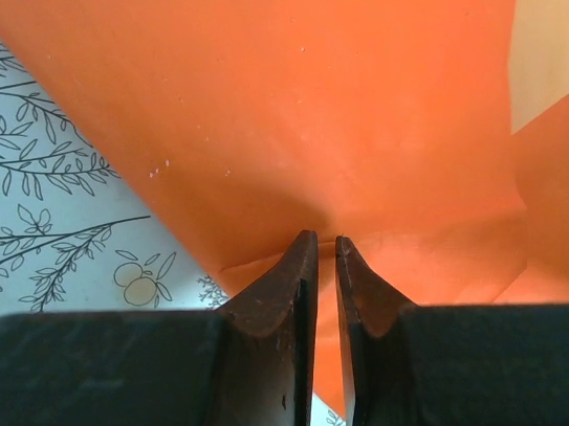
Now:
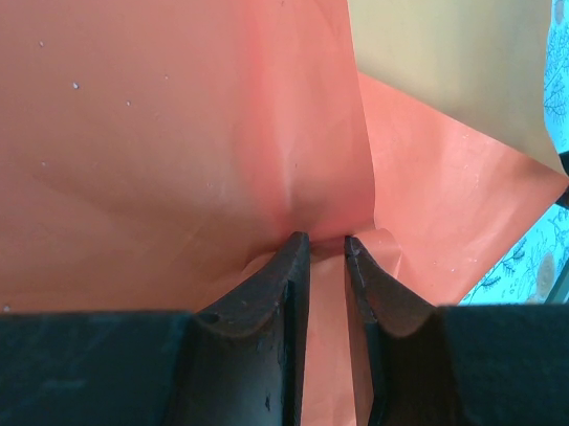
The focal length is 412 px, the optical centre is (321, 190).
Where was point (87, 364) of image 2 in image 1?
on the gripper
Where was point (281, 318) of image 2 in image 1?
on the gripper
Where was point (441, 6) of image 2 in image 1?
[534, 56]
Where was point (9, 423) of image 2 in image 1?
on the gripper
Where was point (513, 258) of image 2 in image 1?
hidden
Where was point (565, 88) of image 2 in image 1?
out of view
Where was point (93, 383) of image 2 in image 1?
on the gripper
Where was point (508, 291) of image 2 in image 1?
hidden
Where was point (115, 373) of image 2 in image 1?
on the gripper
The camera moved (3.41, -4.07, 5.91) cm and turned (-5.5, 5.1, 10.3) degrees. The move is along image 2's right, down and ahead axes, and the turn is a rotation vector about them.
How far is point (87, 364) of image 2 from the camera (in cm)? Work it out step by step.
Same point in image 1: it moves with the camera, so can't triangulate
Estimated depth: about 3.1 cm
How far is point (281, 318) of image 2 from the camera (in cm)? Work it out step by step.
Same point in image 1: it moves with the camera, so can't triangulate
Estimated depth: about 7.5 cm
